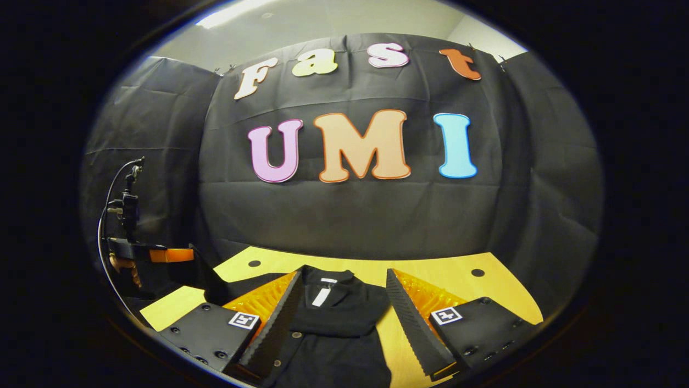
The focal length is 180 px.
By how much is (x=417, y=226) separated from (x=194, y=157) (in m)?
1.280

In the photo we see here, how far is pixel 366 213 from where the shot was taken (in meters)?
0.692

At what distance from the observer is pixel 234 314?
59 millimetres

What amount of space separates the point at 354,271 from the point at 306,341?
361 millimetres

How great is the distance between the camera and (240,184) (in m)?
0.802

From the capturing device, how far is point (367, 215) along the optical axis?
0.691 m

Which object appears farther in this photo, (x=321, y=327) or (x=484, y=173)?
(x=484, y=173)

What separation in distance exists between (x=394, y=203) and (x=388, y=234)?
143 mm

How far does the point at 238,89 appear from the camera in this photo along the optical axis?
2.494 ft

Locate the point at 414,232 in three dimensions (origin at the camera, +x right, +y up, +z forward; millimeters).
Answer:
(274, -162, 658)

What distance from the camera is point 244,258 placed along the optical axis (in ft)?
2.154

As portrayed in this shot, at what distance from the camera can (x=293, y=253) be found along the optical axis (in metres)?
0.731

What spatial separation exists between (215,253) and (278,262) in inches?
26.28

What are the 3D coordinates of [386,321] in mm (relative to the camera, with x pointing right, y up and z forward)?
(106, -338, 320)

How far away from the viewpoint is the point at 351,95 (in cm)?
65.5

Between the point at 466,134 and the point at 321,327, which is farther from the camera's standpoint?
the point at 466,134

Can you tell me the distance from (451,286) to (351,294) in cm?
31.4

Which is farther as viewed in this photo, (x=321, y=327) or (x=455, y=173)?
(x=455, y=173)

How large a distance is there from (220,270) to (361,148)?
78.2 cm

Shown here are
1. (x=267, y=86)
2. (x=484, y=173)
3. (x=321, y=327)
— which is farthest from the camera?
(x=267, y=86)

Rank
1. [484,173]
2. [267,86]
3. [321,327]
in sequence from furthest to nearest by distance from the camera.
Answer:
[267,86]
[484,173]
[321,327]

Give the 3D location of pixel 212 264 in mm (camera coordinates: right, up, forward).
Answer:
(-926, -525, 916)
